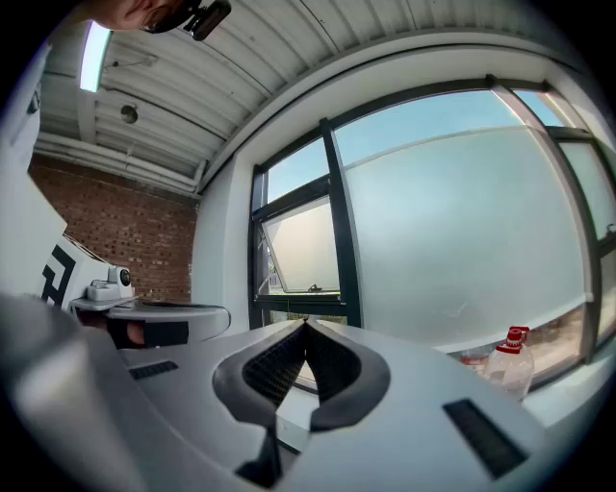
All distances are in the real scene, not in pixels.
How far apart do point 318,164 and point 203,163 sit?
66.06 inches

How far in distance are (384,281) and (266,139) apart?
160.3 cm

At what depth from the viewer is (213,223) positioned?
1382 mm

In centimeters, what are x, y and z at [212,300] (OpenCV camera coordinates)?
(-86.2, 47.5, 115.7)

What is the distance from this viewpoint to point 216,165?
61.34 inches

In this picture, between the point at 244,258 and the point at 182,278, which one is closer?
the point at 244,258

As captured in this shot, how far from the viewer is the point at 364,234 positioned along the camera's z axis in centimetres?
83.5

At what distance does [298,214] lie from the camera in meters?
1.246

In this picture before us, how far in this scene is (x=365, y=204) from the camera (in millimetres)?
854

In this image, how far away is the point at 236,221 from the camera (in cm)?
126.0

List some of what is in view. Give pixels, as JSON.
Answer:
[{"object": "screen", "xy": [462, 239]}]

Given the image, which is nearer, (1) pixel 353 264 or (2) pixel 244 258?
(1) pixel 353 264

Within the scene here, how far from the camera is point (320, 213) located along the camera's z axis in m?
1.152

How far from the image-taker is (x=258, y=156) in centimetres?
143.9

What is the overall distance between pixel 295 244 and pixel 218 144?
5.272 feet

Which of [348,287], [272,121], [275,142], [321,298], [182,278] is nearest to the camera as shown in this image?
[348,287]

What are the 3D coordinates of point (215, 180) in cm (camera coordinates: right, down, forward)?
(-124.0, -92.8, 168.4)

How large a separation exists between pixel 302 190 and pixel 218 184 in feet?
3.927
